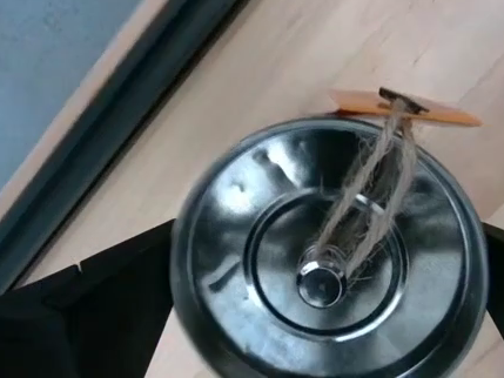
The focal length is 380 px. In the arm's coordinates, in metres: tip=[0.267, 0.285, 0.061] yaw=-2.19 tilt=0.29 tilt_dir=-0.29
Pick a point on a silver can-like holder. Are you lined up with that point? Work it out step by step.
Silver can-like holder: pixel (329, 237)
Spot straight below the gripper: (325, 237)
Offset right in the picture ≈ 0.001 m
Offset up in the picture ≈ 0.006 m
Picture right, in the arm's axes = (cos(yaw), sin(yaw)) = (cos(-2.19), sin(-2.19)) = (-0.580, -0.814)
Picture up, in the arm's axes = (-sin(yaw), cos(yaw)) = (0.814, -0.580)
Move = offset right × picture right + offset up × picture up = 0.001 × (-0.580, -0.814) + 0.006 × (0.814, -0.580) = (0.004, -0.004) m
Target = tip + move = (0.267, 0.285) + (0.004, -0.004) = (0.271, 0.281) m
Distance to move = √(0.004² + (-0.004)²) = 0.006 m
Lined up (within 0.02 m)? 0.006 < 0.02, so yes
